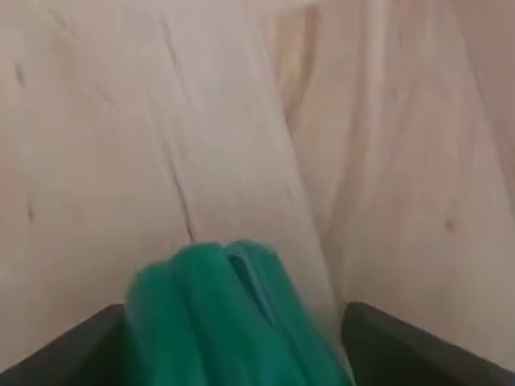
Q1. Compute the distance from the fingertips to the green toy pepper at x=234, y=372. Measure in cm.
A1. 3.1

